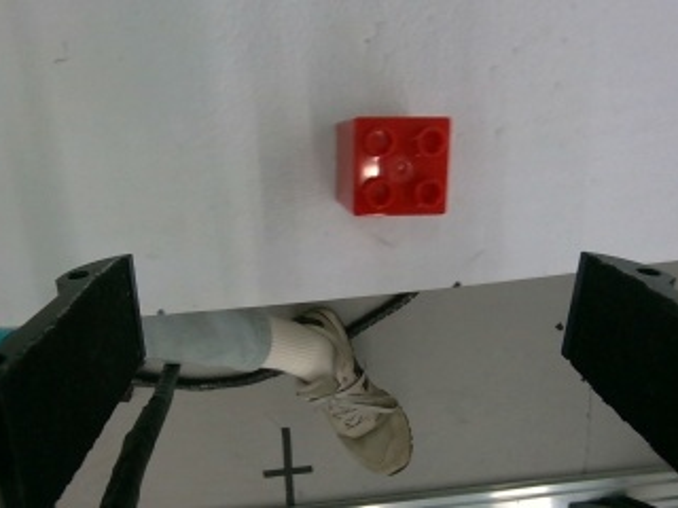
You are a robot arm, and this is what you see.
Is the point at (344, 172) at a shallower depth than the point at (564, 250)? Return a boolean.
Answer: true
What is the distance between the camera and the red brick @ (395, 166) (millimetres)? A rough figure will do. Answer in a sentence.
Answer: It's 152 mm away.
Distance of the point at (335, 212) from the lens (millimetres)? A rough figure will do. Tell me briefly.
Answer: Approximately 191 mm.
Which is nearer to the camera, would you say: the point at (378, 411) or the point at (649, 30)? Answer in a sentence.
Answer: The point at (649, 30) is closer to the camera.
How far does the camera sit from the point at (104, 221) (millimetres)? A rough figure will do. Tell me briefly.
Answer: 176 mm, roughly.
What's the camera depth reading for the point at (594, 111) (millimetres)? A rough figure will do. Tell me briefly.
Answer: About 200 mm from the camera.
